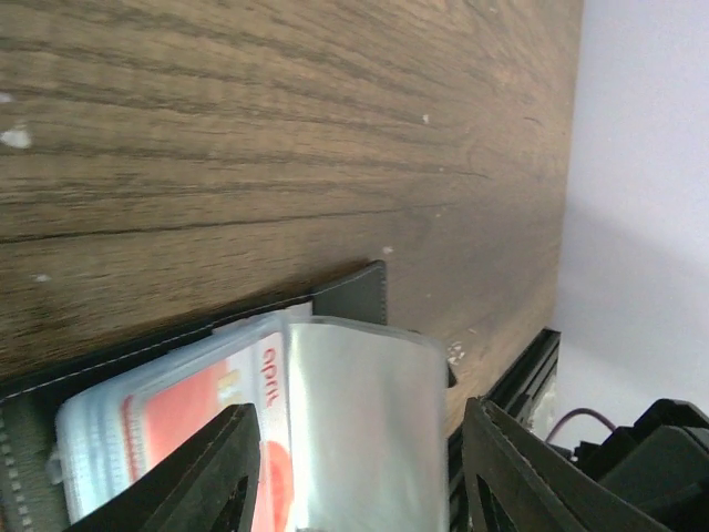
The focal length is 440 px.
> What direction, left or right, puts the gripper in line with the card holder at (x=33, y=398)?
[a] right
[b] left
b
